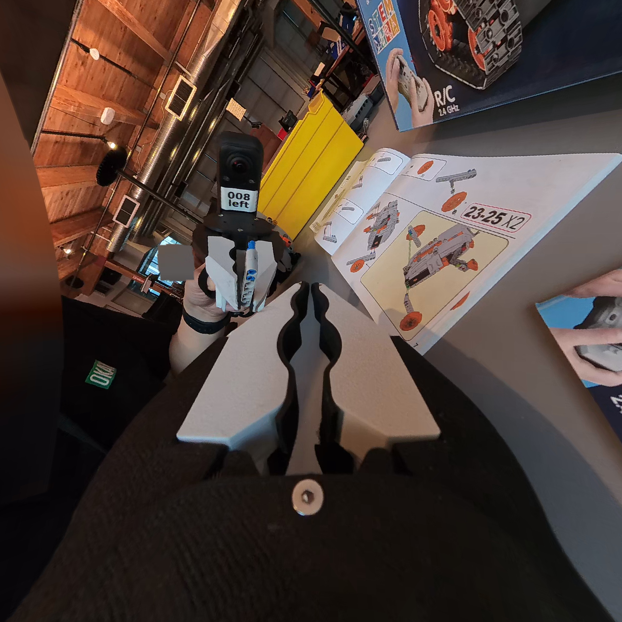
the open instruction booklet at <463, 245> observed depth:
156 millimetres.
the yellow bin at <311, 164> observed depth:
451 millimetres.
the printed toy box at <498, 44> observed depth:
139 millimetres.
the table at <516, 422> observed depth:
97 millimetres.
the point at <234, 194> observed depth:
299 millimetres.
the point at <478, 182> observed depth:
172 millimetres.
